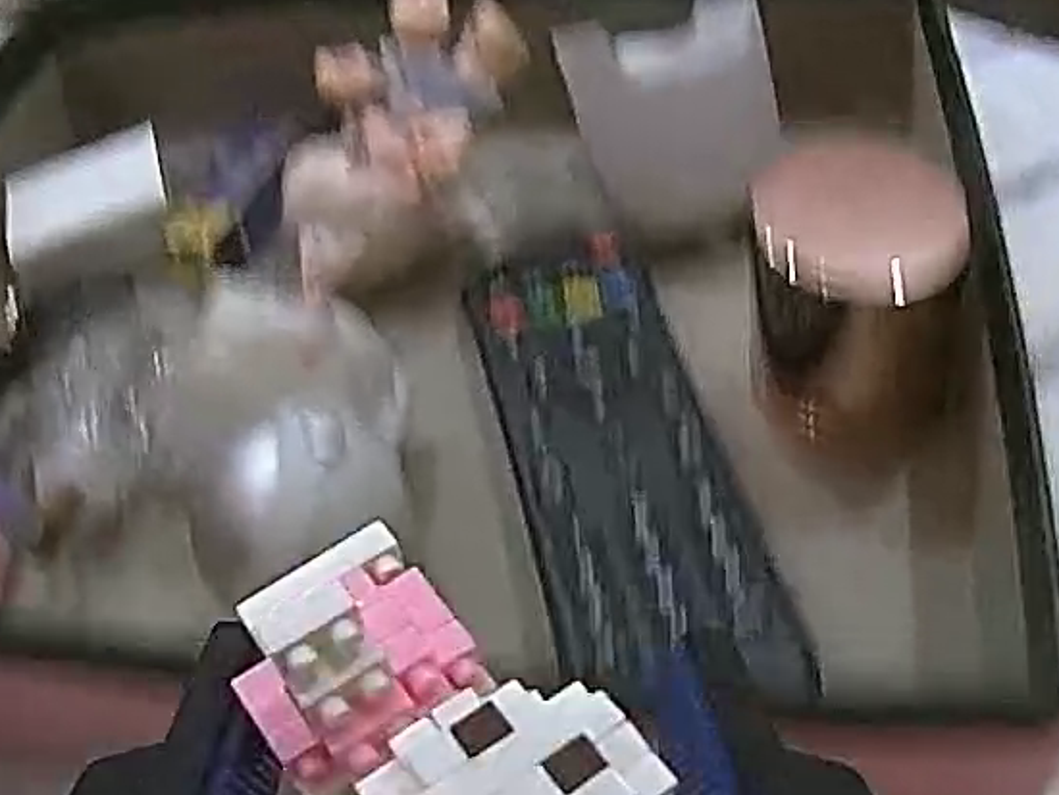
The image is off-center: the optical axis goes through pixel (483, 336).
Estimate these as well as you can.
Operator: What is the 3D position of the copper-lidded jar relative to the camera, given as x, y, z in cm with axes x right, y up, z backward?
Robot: 7.8, 2.8, -22.7
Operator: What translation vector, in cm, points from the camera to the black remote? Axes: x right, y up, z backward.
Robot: 3.4, -3.1, -22.6
